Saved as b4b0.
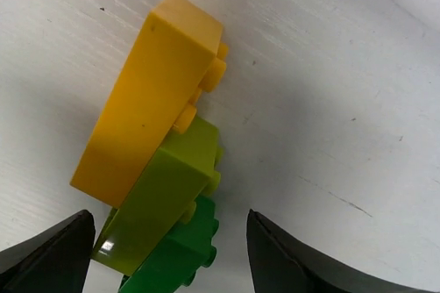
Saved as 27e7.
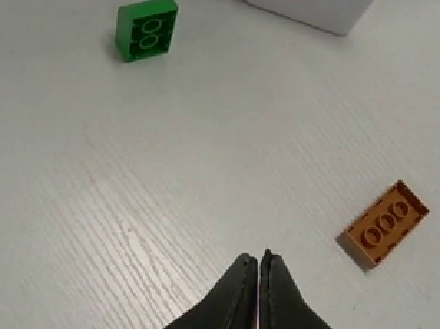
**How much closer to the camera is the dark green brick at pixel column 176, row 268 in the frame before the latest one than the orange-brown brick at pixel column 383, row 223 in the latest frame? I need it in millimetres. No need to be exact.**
257 mm.

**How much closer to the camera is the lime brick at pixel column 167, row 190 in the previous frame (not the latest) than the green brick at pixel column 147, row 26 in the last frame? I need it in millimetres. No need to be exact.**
248 mm.

